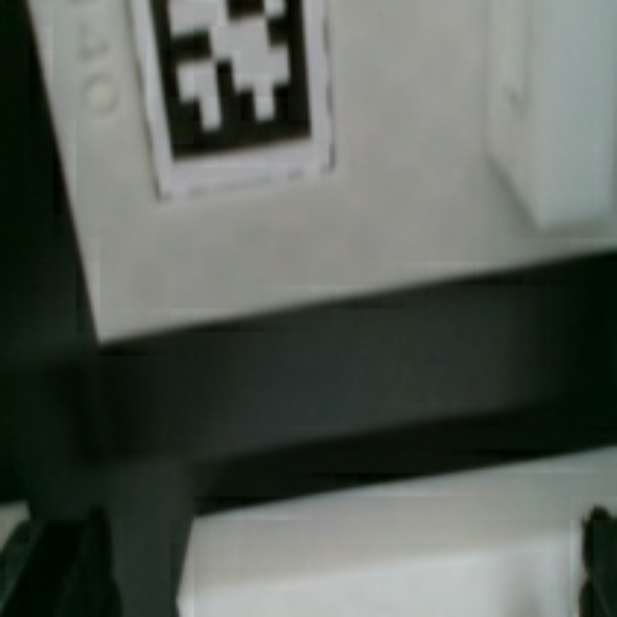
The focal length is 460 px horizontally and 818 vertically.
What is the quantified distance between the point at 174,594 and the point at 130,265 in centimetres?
5.2

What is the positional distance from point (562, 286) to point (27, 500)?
109 mm

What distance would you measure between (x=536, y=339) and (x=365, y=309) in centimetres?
3.2

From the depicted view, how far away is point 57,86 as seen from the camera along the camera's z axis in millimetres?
64

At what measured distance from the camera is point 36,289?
3.38 inches

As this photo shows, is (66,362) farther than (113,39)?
Yes

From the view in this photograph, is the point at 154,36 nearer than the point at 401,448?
Yes

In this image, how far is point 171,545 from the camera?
0.101 metres

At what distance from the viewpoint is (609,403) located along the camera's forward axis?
9.0 cm

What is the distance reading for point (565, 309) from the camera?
0.279 ft

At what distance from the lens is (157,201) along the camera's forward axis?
68mm

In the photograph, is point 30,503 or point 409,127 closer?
point 409,127

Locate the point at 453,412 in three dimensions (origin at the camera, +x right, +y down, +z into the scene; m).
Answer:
(0.029, 0.012, 0.091)

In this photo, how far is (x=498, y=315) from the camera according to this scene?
86 millimetres

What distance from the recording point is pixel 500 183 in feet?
0.214

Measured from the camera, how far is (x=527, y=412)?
9.1cm

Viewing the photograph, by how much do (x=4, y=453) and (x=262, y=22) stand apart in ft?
0.247

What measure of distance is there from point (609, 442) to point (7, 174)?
116mm

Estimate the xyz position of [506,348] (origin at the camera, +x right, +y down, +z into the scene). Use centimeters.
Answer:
(3.7, 0.4, 8.7)

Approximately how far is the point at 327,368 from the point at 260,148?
0.105ft

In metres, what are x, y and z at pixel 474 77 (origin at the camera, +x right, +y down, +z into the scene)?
(0.022, -0.017, 0.062)
